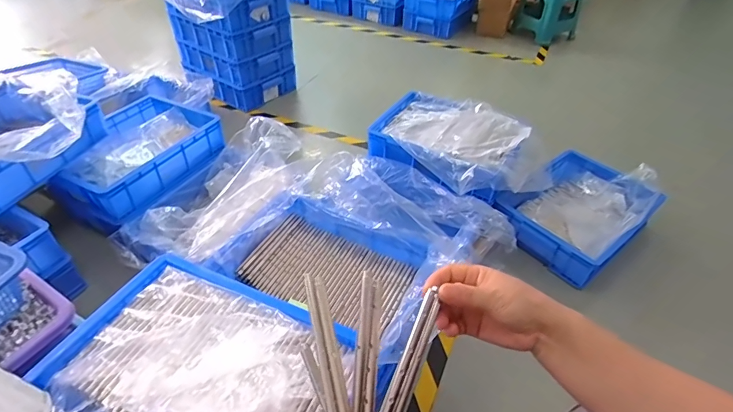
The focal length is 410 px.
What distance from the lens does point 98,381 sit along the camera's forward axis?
0.542m

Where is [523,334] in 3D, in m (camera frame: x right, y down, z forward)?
(0.143, 0.117, 0.374)

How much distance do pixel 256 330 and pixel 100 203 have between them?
701 millimetres

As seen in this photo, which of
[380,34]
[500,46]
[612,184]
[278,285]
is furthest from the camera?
[380,34]

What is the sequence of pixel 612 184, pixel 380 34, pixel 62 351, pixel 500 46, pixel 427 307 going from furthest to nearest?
pixel 380 34 → pixel 500 46 → pixel 612 184 → pixel 62 351 → pixel 427 307

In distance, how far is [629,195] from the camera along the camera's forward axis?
1145 millimetres

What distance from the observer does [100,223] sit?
1.094 meters

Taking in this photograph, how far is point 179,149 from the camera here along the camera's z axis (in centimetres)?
113.2

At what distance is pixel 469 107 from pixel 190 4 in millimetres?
1061

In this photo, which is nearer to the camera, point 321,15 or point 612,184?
point 612,184

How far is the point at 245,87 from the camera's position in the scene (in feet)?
5.340

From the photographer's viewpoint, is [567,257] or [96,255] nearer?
[567,257]

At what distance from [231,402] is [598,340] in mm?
412

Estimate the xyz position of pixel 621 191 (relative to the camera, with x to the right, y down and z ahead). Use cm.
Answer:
(71.3, -4.1, 114.6)

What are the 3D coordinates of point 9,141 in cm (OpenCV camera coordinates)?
(-74.1, -13.5, 85.3)

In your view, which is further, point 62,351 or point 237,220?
point 237,220

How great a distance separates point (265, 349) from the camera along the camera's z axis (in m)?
0.564

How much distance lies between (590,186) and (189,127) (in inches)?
48.16

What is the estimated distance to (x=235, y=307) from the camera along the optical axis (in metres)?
0.635

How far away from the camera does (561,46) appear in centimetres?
222.9

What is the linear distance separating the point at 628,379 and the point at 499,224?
694 millimetres

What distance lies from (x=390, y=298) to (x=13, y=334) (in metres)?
0.624

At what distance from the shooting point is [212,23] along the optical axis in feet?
4.925
